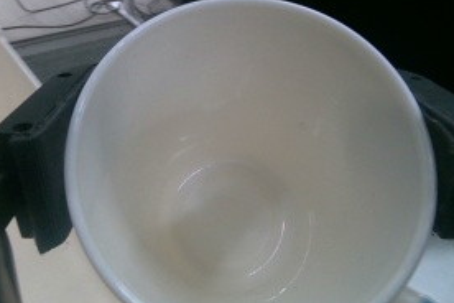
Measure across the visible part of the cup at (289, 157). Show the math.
Physical size ≈ 8.1 cm
Endpoints: (64, 157), (433, 157)
Size in the image = 433 - 64 = 369 px
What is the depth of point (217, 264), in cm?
10.6
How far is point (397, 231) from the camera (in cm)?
8.0
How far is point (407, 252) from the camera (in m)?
0.075
